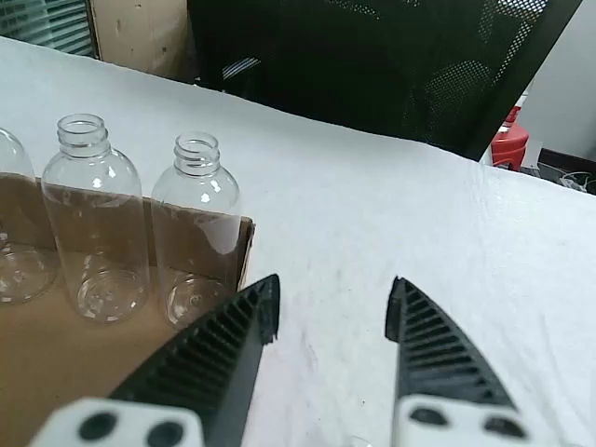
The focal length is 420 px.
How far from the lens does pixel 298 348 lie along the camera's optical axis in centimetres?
23.9

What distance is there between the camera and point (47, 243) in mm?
262

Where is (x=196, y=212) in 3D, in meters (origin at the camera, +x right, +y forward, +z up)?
(-0.051, 0.193, 0.005)

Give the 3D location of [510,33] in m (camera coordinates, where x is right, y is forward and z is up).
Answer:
(0.211, 0.437, 0.197)

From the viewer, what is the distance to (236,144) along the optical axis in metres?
0.392

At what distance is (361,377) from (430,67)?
1.299ft

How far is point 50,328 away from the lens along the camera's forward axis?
223mm

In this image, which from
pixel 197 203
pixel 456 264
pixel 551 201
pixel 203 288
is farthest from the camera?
pixel 551 201

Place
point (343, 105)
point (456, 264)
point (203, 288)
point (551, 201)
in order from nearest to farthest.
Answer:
1. point (203, 288)
2. point (456, 264)
3. point (551, 201)
4. point (343, 105)

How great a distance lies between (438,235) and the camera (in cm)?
33.7

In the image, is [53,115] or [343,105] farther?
[343,105]

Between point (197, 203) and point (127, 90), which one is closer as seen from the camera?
point (197, 203)

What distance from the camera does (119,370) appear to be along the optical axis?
21.3cm

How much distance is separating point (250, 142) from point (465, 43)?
0.870 ft

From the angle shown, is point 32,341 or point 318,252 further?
point 318,252

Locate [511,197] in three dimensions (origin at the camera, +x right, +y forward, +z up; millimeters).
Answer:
(191, 394, 24)

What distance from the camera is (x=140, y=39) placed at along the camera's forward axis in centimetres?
117.1

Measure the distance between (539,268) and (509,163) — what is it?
1116 mm

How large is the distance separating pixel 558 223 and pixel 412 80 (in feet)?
0.799

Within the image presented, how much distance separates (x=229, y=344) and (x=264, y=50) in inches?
20.97

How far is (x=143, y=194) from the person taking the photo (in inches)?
12.51

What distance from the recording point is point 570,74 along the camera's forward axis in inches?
66.74

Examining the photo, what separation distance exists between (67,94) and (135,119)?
8.1 centimetres
